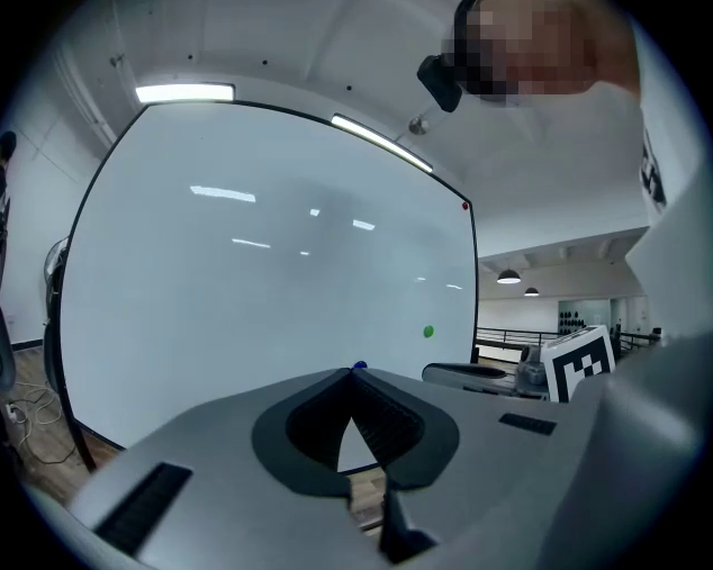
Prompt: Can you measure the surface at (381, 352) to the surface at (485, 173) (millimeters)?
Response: 3124 millimeters

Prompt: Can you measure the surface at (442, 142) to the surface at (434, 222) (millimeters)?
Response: 2357 millimeters

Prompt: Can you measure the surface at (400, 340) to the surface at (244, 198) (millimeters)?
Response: 434 millimeters

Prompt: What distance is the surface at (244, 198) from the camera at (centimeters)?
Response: 25.8 centimeters

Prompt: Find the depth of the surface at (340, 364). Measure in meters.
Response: 0.307 meters

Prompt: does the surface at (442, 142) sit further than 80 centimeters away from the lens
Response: yes

